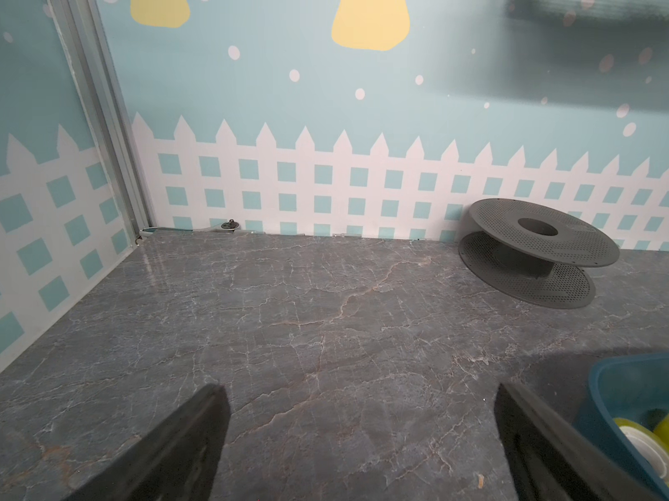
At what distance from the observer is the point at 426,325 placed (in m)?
0.322

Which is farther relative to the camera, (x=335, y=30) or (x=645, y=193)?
(x=645, y=193)

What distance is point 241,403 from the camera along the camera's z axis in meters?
0.244

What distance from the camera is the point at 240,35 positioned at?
1.259ft

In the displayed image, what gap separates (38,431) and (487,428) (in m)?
0.342

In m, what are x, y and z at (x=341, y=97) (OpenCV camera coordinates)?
(0.012, -0.215, 0.416)

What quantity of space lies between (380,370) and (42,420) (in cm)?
26.6

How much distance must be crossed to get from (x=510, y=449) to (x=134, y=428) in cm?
25.8

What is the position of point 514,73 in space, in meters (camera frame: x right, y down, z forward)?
(0.271, -0.250, 0.393)

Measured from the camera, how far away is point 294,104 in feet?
1.383

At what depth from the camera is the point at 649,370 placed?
21.4 centimetres

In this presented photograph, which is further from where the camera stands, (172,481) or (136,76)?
(136,76)

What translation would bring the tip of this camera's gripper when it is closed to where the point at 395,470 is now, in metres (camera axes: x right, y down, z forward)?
(0.037, 0.102, 0.109)

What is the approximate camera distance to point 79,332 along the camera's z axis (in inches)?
11.81

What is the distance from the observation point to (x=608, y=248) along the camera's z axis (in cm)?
34.9

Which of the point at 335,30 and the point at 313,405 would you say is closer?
the point at 313,405

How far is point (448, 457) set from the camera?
212 mm

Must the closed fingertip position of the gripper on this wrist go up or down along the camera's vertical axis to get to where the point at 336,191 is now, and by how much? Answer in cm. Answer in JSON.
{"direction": "up", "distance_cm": 14.4}

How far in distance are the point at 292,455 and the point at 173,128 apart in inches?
17.38

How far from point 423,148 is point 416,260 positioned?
0.174 metres

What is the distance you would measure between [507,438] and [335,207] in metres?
0.435

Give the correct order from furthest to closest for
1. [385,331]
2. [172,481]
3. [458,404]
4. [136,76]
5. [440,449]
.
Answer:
1. [136,76]
2. [385,331]
3. [458,404]
4. [440,449]
5. [172,481]

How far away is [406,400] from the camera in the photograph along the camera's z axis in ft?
0.815

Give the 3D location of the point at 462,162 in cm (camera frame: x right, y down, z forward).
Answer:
(21.9, -14.1, 45.8)

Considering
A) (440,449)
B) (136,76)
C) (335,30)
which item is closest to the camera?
(440,449)

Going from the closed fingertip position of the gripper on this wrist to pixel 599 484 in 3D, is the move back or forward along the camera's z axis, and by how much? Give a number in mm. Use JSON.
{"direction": "back", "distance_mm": 42}

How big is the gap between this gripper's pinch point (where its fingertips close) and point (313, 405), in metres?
0.167
